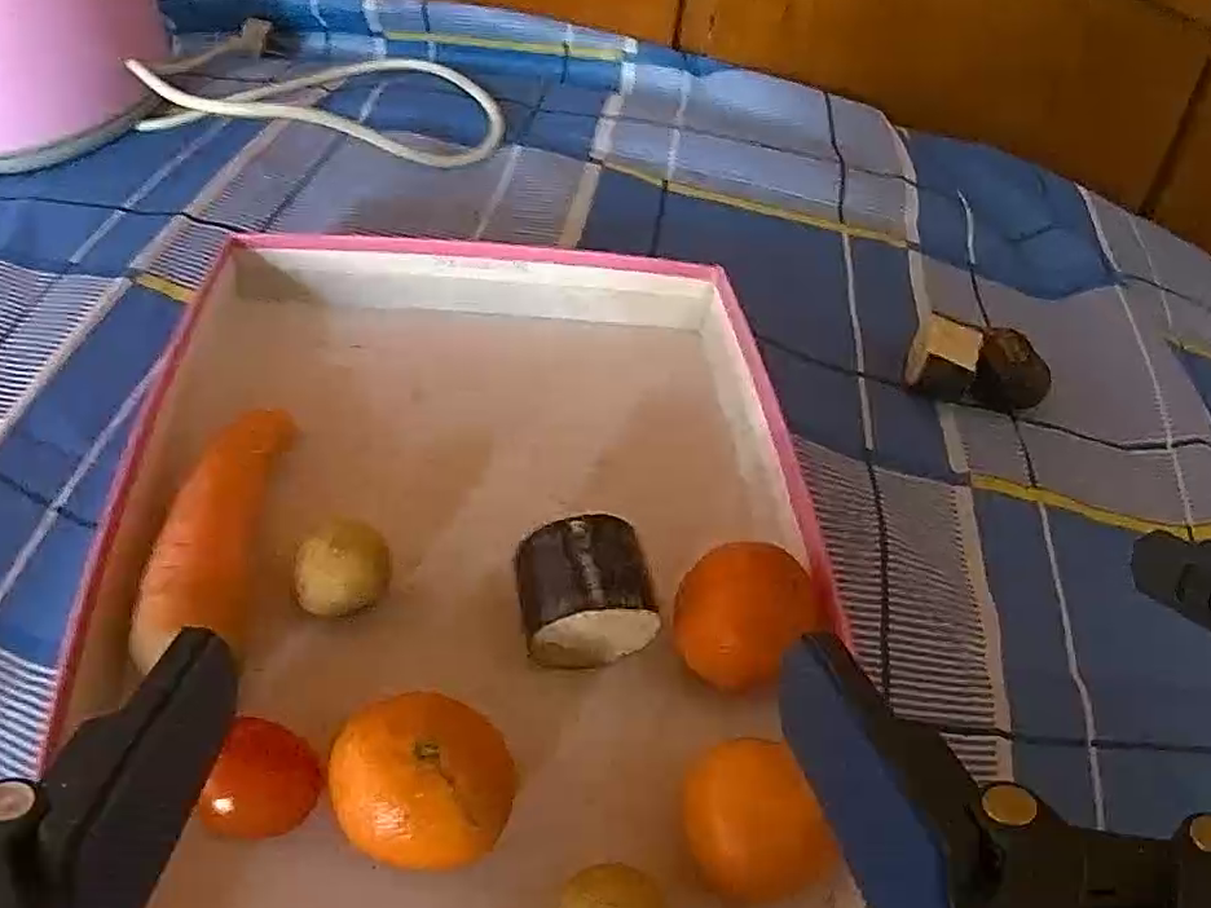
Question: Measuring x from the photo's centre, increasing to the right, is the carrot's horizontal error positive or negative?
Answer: negative

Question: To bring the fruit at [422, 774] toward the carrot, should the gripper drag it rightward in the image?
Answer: no

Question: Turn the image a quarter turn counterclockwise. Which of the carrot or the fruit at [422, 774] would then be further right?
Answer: the fruit

